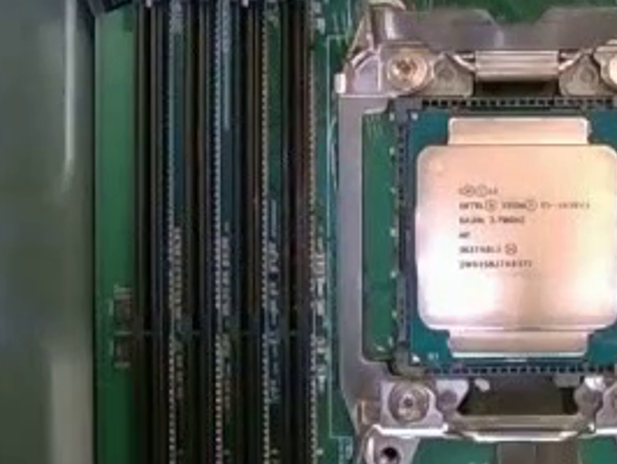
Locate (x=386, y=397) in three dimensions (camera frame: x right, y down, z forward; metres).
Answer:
(0.017, 0.035, 0.192)

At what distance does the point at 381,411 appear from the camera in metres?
0.193

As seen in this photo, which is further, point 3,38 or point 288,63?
point 288,63

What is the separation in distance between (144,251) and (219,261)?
0.052 ft

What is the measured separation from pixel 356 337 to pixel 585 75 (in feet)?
0.242

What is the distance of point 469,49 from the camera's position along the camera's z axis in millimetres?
188

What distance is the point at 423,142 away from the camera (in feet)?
0.620

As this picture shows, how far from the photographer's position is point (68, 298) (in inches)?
7.88

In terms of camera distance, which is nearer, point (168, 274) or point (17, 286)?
point (17, 286)

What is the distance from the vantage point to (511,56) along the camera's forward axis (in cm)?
18.6

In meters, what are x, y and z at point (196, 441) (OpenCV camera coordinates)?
(-0.023, 0.045, 0.202)

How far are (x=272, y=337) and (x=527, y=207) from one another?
0.061 metres

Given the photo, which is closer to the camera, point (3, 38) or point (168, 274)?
point (3, 38)

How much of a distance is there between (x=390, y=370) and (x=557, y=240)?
1.75 inches

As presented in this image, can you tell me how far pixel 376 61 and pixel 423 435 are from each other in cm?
7.9

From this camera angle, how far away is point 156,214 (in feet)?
0.661

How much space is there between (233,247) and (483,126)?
5.9cm

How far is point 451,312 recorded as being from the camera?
0.186 m

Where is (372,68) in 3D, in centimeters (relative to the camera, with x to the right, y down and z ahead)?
(1.4, -3.5, 19.3)

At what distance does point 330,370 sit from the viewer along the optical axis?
19.8cm

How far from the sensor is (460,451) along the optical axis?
194 millimetres
